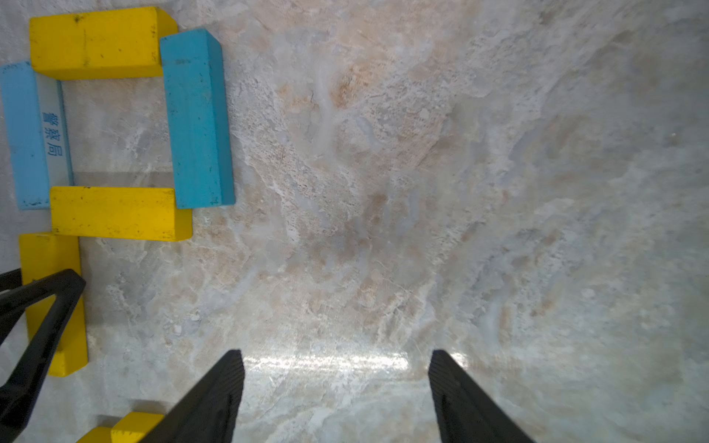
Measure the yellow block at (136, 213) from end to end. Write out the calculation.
Physical span ≈ 9.3 cm
Edge pixels: (51, 210), (191, 215)
Span in pixels = √((191 − 51)² + (215 − 210)²) = 140 px
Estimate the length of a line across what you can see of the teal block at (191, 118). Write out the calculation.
Physical span ≈ 3.2 cm
Edge pixels: (168, 121), (227, 115)
Span in pixels = √((227 − 168)² + (121 − 115)²) = 59 px
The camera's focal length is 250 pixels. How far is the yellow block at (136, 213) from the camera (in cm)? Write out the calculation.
Depth = focal length × physical span / span in pixels = 250 × 9.3 / 140 = 16.6 cm
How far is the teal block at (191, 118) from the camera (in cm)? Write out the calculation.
Depth = focal length × physical span / span in pixels = 250 × 3.2 / 59 = 13.6 cm
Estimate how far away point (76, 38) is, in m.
0.15
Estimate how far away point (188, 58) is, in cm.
13.7
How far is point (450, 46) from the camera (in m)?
0.13
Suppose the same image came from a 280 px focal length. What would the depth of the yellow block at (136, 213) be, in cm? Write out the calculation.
Depth = focal length × physical span / span in pixels = 280 × 9.3 / 140 = 18.6 cm
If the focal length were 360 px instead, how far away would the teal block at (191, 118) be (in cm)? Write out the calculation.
Depth = focal length × physical span / span in pixels = 360 × 3.2 / 59 = 19.5 cm
